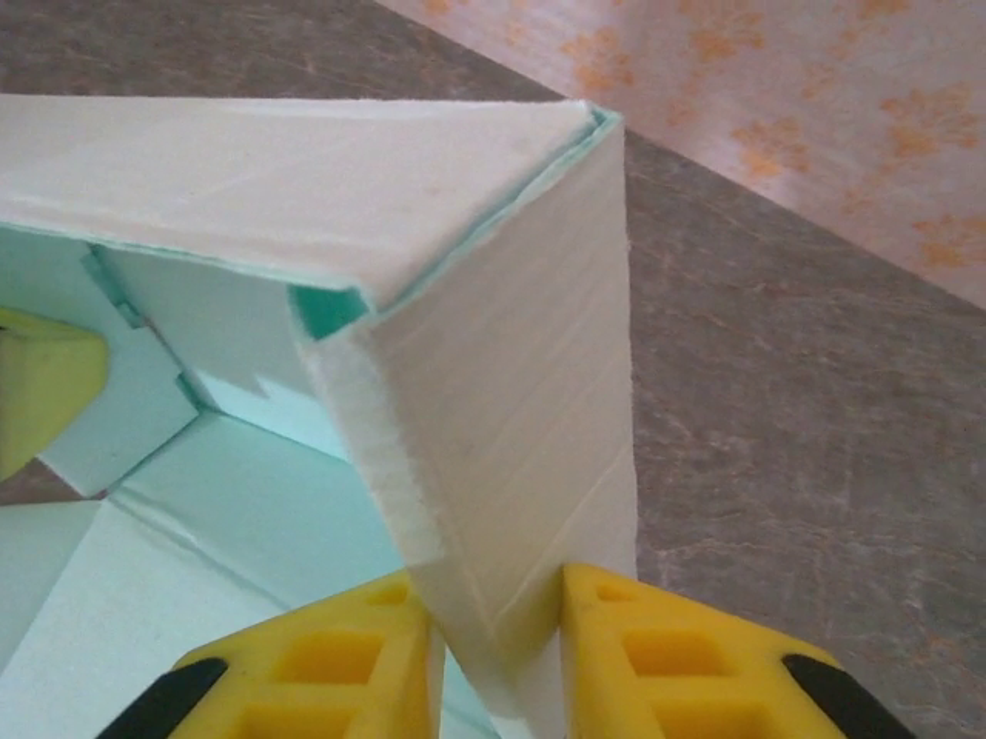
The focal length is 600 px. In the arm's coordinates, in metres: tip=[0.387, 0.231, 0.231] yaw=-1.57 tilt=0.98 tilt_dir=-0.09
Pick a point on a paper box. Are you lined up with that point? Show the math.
Paper box: at (358, 304)
Where the gripper would land if it went straight down: (501, 590)
Offset right in the image ≈ -0.020 m
Offset up in the image ≈ 0.014 m
Image right, in the arm's axes = (cos(yaw), sin(yaw)) = (cos(-1.57), sin(-1.57)) = (0.001, -1.000)
Image up, in the arm's axes = (-sin(yaw), cos(yaw)) = (1.000, 0.001)
Move = offset right × image right + offset up × image up = -0.020 × (0.001, -1.000) + 0.014 × (1.000, 0.001) = (0.014, 0.020) m
Target = tip + move = (0.387, 0.231) + (0.014, 0.020) = (0.401, 0.251) m
Distance to move = √(0.014² + 0.020²) = 0.024 m
Lined up (within 0.02 m)? 0.024 ≥ 0.02, so no
